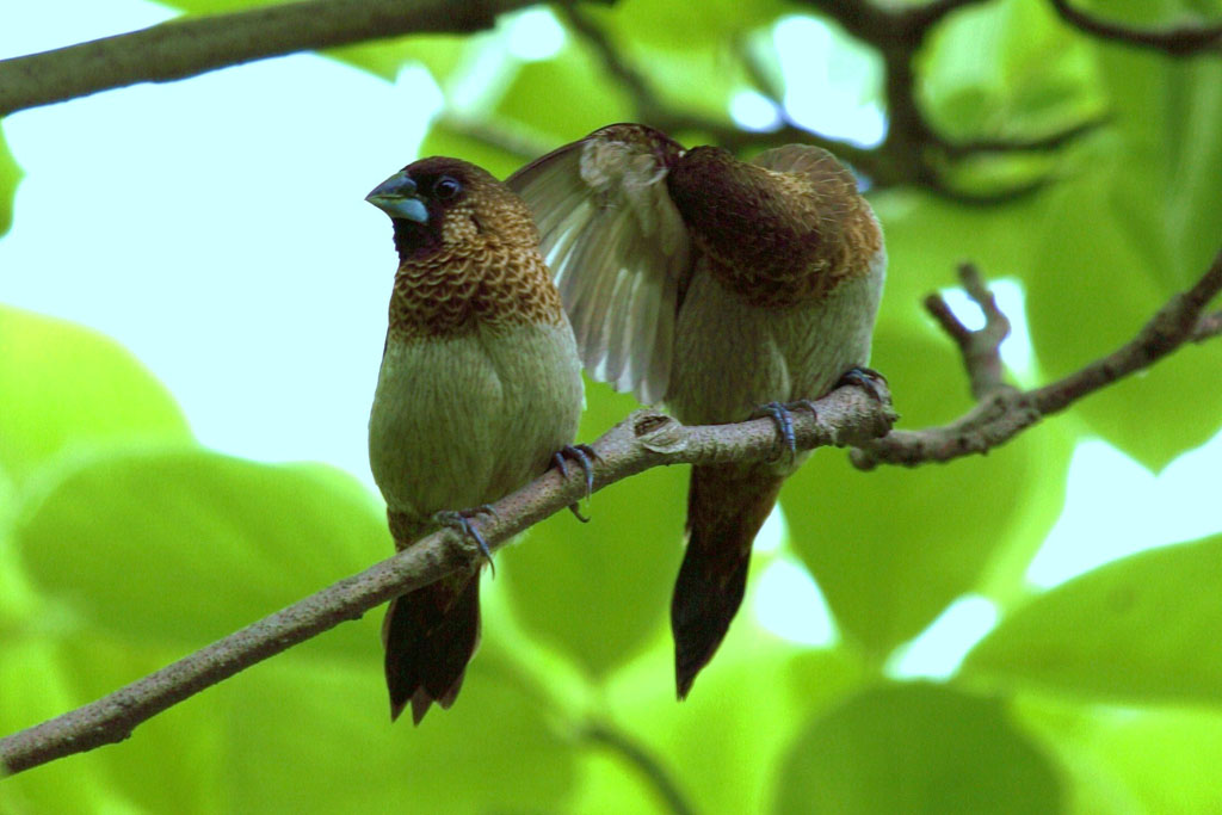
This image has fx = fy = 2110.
**Question:** How far does the bird at (711, 314) extend at its longest in cm? Digits only.
**Answer:** 10.0

**Question:** Can you tell how far the bird at (711, 314) is from the camera in cm? Digits only.
**Answer:** 39.2

